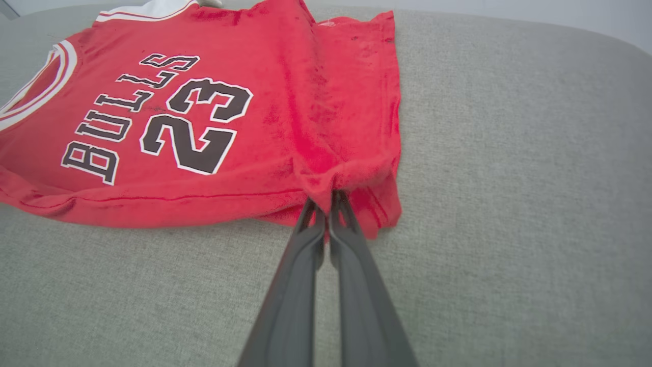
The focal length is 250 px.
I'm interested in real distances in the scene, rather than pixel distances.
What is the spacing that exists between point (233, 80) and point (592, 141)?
1.033 feet

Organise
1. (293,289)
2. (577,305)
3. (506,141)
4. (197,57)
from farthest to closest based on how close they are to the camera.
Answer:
1. (197,57)
2. (506,141)
3. (577,305)
4. (293,289)

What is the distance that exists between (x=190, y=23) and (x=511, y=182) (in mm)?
383

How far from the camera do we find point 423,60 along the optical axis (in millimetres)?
249

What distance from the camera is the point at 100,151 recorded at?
0.21 m

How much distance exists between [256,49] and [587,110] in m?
0.32

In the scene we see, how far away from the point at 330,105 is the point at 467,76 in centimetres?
13.7

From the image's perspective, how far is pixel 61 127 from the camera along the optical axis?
0.740ft

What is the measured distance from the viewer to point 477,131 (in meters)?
0.20

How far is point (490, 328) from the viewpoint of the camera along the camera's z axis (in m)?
0.14

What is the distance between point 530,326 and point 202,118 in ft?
0.91

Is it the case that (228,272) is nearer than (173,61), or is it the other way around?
(228,272)

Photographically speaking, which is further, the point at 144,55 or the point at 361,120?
the point at 144,55

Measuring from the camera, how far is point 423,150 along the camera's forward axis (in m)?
0.19

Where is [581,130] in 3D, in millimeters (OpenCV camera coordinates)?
(214, -42, 197)

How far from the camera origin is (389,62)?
0.24 meters

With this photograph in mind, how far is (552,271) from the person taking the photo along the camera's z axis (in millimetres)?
147

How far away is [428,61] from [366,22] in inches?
3.27

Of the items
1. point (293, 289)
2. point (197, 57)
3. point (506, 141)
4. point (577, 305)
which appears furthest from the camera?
point (197, 57)

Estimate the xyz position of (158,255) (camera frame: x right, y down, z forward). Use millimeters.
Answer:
(-113, 51, 167)

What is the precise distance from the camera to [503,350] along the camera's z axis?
0.435ft

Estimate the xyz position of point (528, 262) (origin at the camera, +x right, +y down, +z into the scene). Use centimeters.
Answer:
(12.8, 5.1, 15.0)

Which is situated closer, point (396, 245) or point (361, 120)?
point (396, 245)
